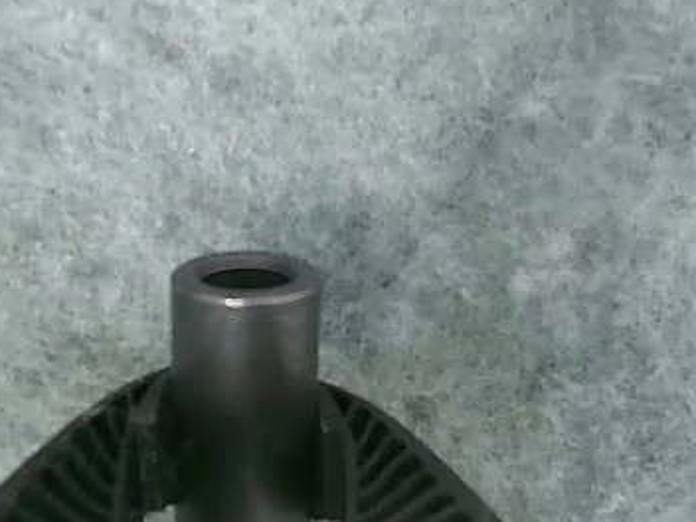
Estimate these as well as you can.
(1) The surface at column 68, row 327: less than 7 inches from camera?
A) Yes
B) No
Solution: A) Yes
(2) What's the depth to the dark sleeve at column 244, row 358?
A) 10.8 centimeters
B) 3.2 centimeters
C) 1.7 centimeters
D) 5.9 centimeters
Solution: A) 10.8 centimeters
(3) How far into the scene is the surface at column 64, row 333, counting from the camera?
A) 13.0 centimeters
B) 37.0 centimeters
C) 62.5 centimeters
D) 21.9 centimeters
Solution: A) 13.0 centimeters
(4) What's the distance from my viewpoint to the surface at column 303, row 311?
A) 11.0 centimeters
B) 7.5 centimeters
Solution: A) 11.0 centimeters
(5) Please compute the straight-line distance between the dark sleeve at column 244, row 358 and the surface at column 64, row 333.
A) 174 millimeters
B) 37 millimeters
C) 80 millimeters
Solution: B) 37 millimeters
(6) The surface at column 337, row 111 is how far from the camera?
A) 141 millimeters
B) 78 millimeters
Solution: A) 141 millimeters
